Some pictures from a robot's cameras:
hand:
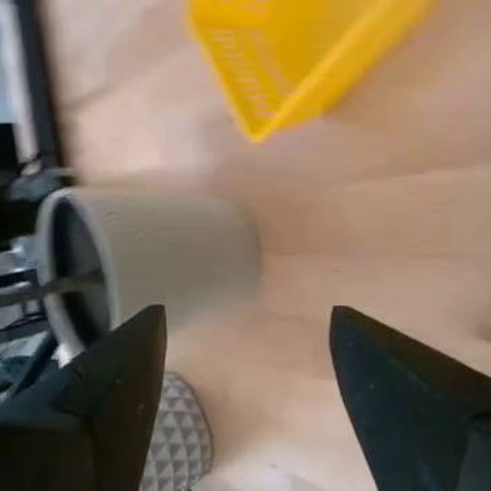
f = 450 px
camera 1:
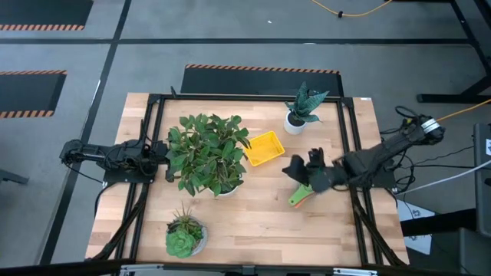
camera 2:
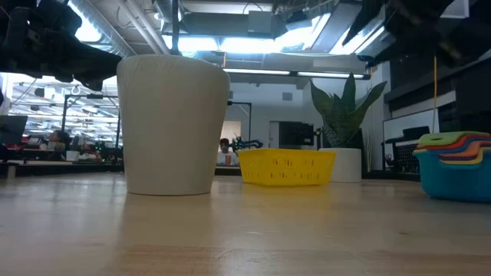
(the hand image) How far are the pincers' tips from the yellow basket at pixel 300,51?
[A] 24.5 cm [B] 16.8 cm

[A]

